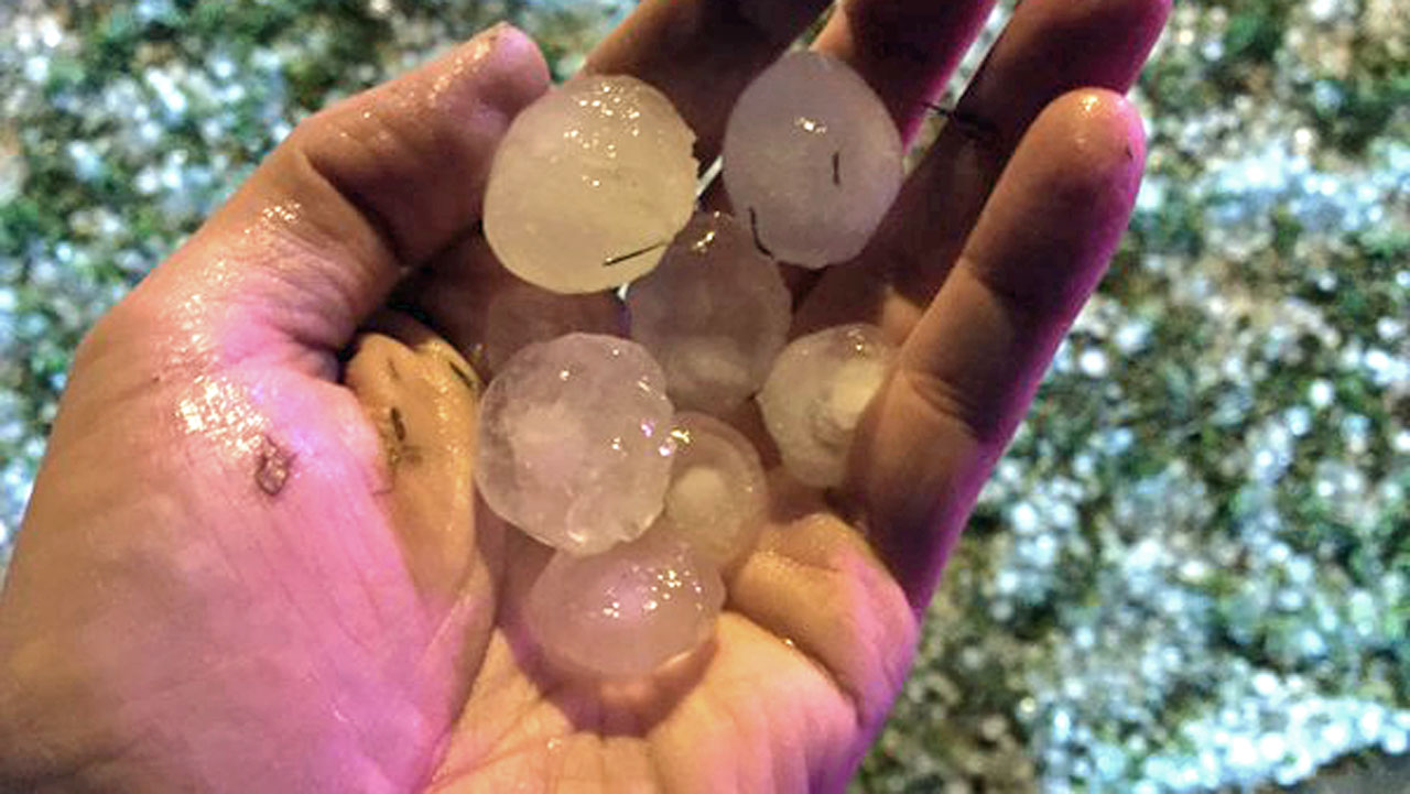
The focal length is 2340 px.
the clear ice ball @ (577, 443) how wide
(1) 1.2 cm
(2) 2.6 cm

2

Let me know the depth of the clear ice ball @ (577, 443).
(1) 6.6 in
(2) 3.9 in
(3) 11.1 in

3

